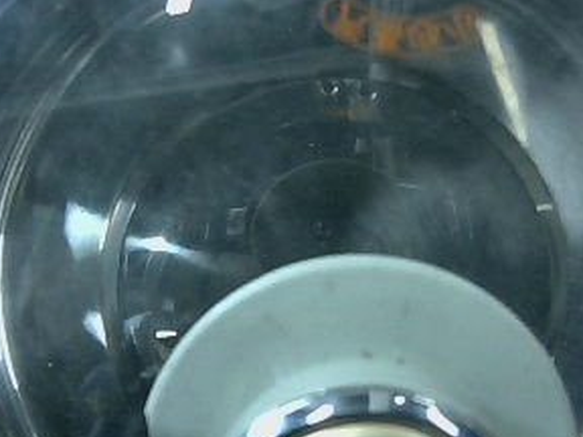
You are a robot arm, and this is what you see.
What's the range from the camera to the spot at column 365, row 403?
The image puts the spot at column 365, row 403 at a depth of 12.1 cm.
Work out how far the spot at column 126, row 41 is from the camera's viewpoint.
The spot at column 126, row 41 lies at roughly 14.8 cm from the camera.
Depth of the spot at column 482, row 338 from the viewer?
The estimated depth of the spot at column 482, row 338 from the camera is 13.9 cm.
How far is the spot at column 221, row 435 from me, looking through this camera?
The spot at column 221, row 435 has a depth from the camera of 13.5 cm.
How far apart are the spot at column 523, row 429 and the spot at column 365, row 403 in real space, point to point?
A straight line from the spot at column 523, row 429 to the spot at column 365, row 403 would be 3.0 cm long.
